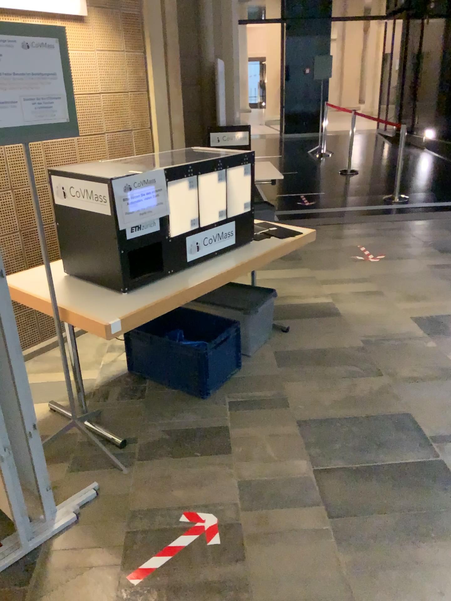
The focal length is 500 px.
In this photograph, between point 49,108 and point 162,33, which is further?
point 162,33

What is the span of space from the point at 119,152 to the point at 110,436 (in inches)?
80.6

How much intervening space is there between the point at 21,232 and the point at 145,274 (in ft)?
3.63

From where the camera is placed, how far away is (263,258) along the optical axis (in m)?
2.74

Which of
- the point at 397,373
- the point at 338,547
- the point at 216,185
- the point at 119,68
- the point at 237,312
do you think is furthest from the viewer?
the point at 119,68

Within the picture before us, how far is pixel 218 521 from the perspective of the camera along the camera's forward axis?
196 cm

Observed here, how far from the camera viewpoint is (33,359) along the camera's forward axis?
3.24 meters

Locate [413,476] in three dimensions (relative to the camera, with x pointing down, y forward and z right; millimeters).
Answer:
(781, 2129, 807)

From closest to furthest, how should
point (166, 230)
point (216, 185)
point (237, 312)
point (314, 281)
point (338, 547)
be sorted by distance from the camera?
point (338, 547) < point (166, 230) < point (216, 185) < point (237, 312) < point (314, 281)

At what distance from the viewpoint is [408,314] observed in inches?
143

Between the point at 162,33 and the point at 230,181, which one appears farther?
the point at 162,33

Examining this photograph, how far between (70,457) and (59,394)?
22.9 inches

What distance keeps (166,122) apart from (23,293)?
6.64 ft

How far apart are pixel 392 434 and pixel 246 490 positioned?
2.56 feet

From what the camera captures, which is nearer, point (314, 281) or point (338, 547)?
point (338, 547)

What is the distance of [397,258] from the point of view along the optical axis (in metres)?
4.84

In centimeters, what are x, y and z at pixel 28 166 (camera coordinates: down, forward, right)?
(-74, 292, -115)

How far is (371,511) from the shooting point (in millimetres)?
1970

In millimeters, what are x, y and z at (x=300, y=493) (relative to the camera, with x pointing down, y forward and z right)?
(831, 2080, 318)

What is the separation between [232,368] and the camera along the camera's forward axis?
9.71 ft

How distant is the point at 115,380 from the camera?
9.73 ft

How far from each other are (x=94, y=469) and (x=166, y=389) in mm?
712

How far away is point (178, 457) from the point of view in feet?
7.59
